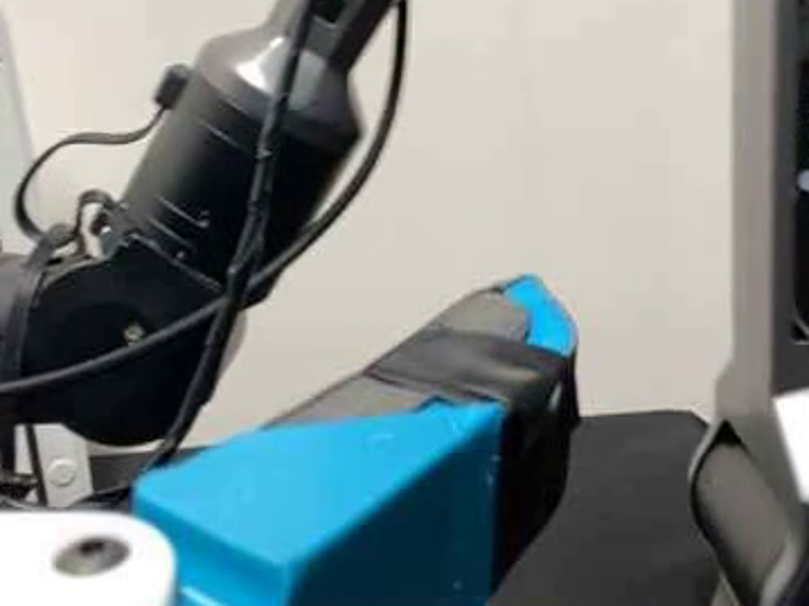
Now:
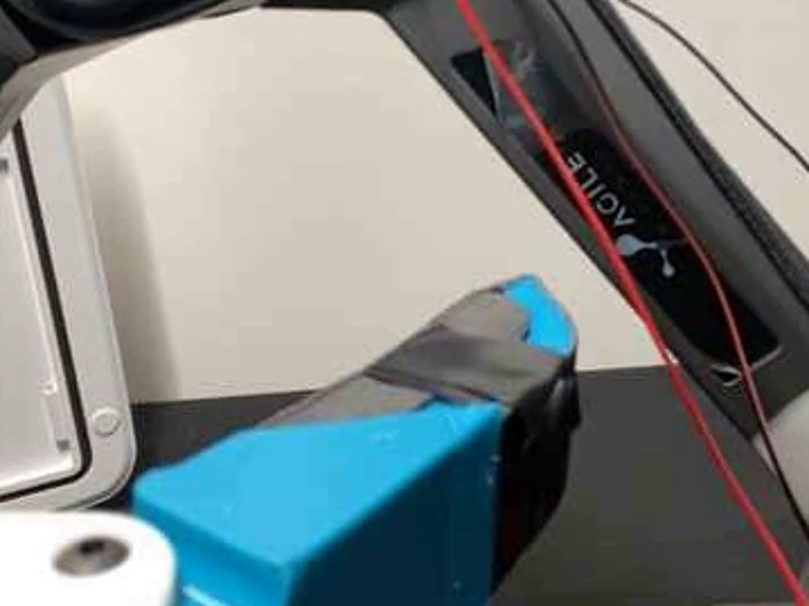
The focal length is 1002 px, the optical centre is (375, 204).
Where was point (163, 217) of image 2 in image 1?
hidden
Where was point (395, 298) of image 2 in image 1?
[349, 349]
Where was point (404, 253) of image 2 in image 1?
[358, 305]
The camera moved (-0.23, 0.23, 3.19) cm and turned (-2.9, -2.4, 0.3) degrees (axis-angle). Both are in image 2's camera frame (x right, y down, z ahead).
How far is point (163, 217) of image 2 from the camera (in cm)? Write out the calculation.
Same point in image 1: hidden, so can't triangulate
Depth by eye ~ 71.2 cm
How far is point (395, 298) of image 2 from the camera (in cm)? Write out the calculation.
Same point in image 1: (349, 349)
Lens distortion: small
With the camera's turn undone = (349, 349) rotated by (2.9, 2.4, -0.3) degrees = (392, 298)
Shift in x = 392 - 395 = -3 px, too small to triangulate
Depth by eye ~ 71.6 cm
